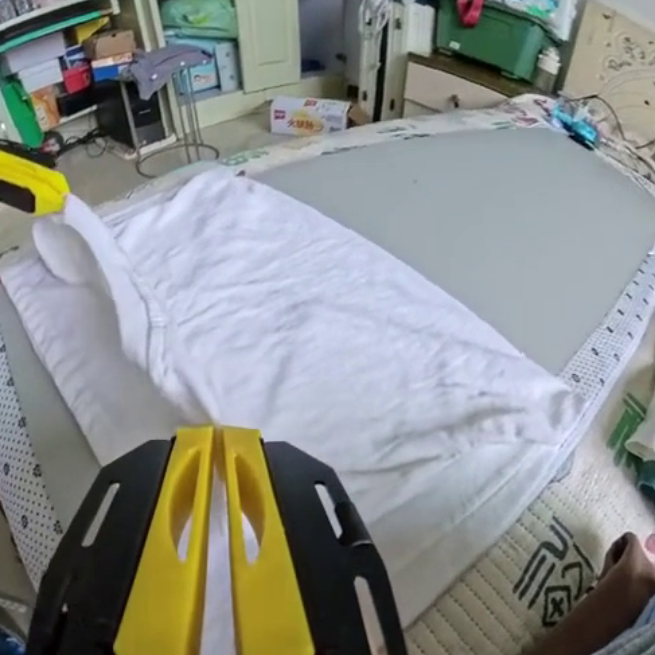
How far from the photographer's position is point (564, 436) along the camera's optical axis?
30.3cm

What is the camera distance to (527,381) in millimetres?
333

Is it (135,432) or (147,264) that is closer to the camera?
(135,432)

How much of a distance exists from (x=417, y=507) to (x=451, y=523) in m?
0.028

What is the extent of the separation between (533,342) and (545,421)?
9.4 centimetres

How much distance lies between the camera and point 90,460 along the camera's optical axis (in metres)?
0.226

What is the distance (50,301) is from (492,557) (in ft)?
1.519

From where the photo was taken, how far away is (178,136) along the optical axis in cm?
193.5

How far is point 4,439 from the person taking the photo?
23.6 centimetres

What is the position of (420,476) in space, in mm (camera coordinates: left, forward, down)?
(-70, 257, 101)

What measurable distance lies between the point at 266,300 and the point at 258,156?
1.267ft

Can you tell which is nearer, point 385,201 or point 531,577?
point 531,577

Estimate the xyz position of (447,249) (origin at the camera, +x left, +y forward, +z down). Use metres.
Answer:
(-0.143, 0.460, -0.096)

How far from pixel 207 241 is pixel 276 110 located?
6.053ft

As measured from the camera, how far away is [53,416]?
248 mm

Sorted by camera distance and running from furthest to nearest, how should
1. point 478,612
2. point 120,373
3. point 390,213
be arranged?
point 390,213, point 120,373, point 478,612

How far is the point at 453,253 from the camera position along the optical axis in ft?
1.499

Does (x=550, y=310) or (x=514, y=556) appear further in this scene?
(x=550, y=310)

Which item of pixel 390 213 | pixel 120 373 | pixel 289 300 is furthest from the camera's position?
pixel 390 213

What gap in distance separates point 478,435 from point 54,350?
37.2cm

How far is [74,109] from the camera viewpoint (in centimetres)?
177.2

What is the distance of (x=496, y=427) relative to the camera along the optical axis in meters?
0.293

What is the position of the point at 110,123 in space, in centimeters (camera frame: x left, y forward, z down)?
(111.2, 185.4, -125.3)
